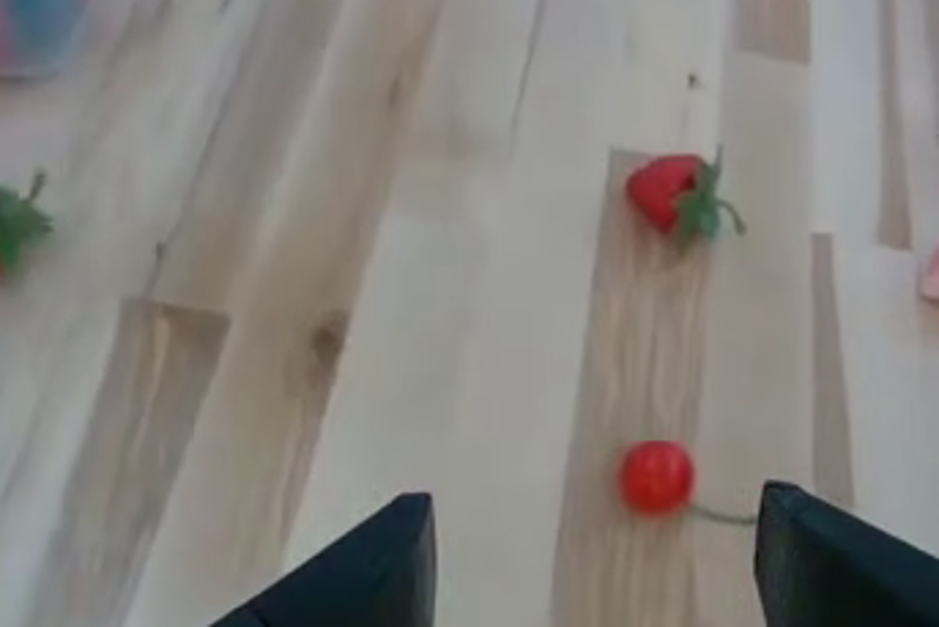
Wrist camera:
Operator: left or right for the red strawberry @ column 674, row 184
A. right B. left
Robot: A. right
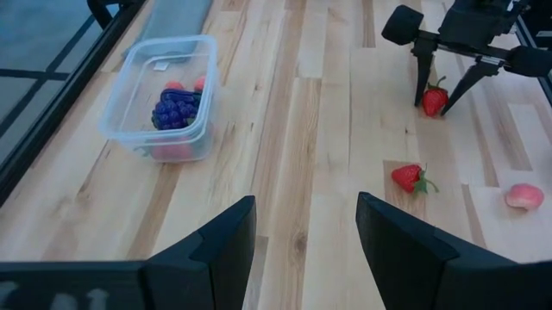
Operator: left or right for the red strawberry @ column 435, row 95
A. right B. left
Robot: A. right
